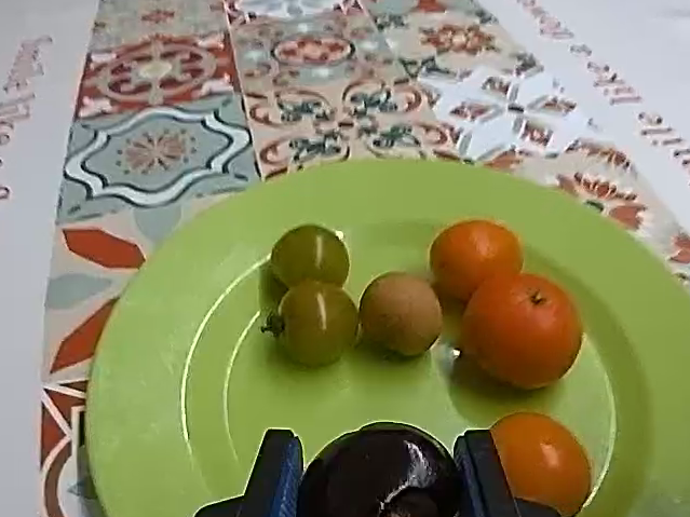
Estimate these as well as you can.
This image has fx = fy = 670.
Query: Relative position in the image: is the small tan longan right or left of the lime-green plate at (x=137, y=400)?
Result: right
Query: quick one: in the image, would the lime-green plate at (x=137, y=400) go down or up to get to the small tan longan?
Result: up
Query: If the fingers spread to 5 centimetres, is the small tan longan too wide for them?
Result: No
